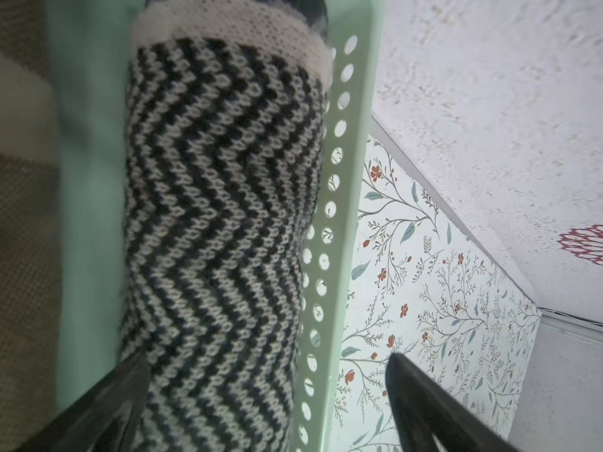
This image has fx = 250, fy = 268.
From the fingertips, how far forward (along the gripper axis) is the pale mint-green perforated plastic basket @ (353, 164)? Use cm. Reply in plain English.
6 centimetres in the pointing direction.
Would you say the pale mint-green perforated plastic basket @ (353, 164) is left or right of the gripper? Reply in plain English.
I'd say right.
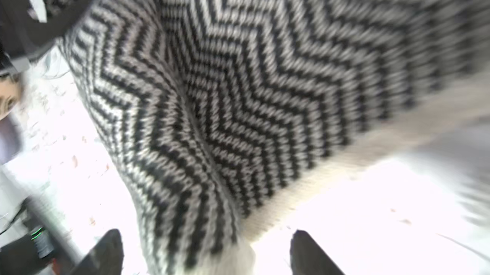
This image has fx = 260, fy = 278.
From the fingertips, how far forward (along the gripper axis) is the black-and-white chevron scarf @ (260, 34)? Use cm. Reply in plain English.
8 centimetres in the pointing direction.
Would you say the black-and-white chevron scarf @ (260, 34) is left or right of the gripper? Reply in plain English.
I'd say right.
